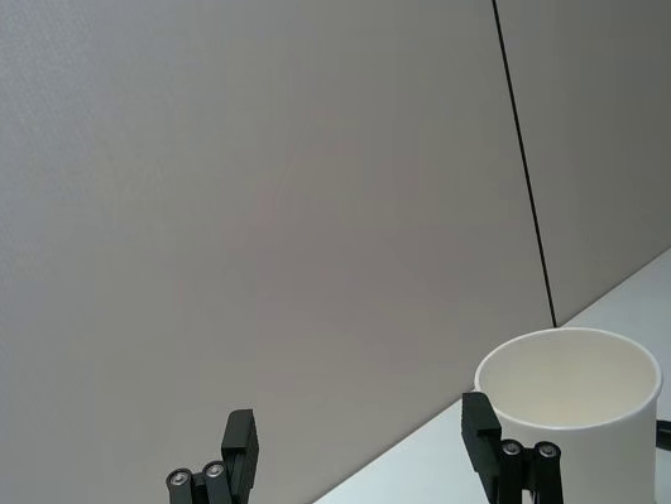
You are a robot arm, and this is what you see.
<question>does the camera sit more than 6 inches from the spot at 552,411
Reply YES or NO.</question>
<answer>YES</answer>
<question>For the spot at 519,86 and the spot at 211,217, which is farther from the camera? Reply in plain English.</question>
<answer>Probably the spot at 519,86.</answer>
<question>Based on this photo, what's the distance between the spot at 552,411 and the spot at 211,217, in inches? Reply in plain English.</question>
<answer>9.4 inches</answer>
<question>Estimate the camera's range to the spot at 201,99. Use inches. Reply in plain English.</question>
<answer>About 12.0 inches.</answer>
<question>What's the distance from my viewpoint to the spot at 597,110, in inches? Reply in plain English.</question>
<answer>Roughly 19.4 inches from the viewpoint.</answer>
